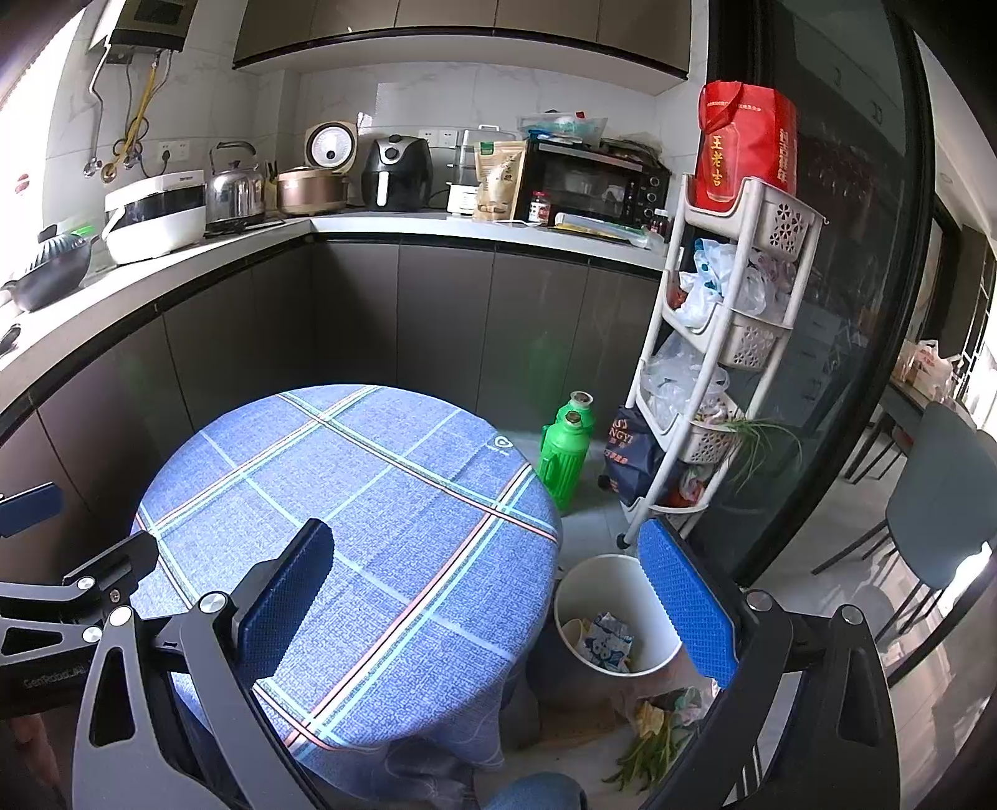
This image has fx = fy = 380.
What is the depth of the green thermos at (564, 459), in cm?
109.8
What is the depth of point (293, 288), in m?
1.058
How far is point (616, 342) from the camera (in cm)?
126.3
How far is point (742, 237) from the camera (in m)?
0.586
